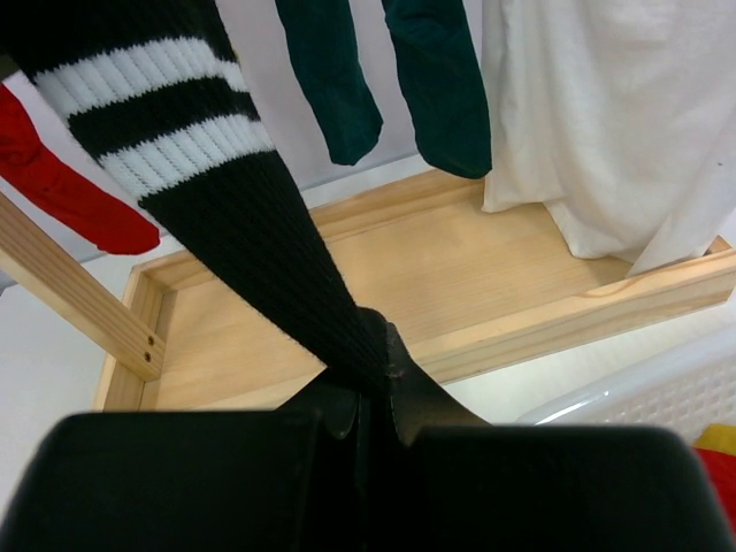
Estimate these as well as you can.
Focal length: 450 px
Give the depth of the point at [54, 316] relative to the camera. Answer in centimeters. Number only.
60.5
Give the depth of the point at [106, 481] relative to the camera. Answer in centimeters. Number only.
3.2
Give the depth of the point at [452, 37] relative to the camera. Answer in centimeters. Number only.
30.3
